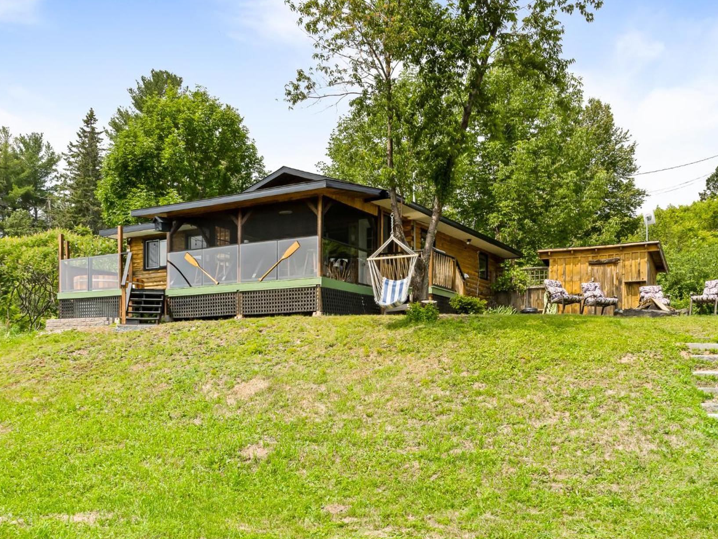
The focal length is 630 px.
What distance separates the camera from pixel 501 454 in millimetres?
7900

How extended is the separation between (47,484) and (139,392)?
343 centimetres

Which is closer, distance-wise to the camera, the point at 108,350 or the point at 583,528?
the point at 583,528

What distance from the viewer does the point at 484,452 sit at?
7980mm

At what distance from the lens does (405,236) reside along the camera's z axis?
18.9 meters

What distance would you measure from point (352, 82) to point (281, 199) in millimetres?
3299

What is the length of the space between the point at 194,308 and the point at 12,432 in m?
7.04

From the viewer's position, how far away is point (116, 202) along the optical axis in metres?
29.4

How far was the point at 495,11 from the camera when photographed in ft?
45.1

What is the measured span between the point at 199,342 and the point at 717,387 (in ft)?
31.8

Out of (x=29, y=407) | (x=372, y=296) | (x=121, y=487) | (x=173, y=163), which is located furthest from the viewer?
(x=173, y=163)

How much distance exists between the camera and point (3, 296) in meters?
21.0

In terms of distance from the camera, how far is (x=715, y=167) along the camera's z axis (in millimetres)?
49685

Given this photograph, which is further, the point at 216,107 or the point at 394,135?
the point at 216,107

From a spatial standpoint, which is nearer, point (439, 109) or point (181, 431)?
point (181, 431)

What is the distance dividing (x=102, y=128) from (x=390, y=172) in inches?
1424

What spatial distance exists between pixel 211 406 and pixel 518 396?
15.8ft

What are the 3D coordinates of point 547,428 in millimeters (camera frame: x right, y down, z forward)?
(2548, 2138, 8407)

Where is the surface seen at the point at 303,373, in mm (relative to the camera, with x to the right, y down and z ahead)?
(-967, 1819, 10992)

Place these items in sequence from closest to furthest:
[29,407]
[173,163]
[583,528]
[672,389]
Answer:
[583,528]
[672,389]
[29,407]
[173,163]

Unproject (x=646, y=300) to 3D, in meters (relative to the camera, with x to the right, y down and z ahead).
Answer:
(7.97, 0.86, 17.16)

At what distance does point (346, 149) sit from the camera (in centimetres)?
1645

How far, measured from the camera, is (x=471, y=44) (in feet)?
45.0
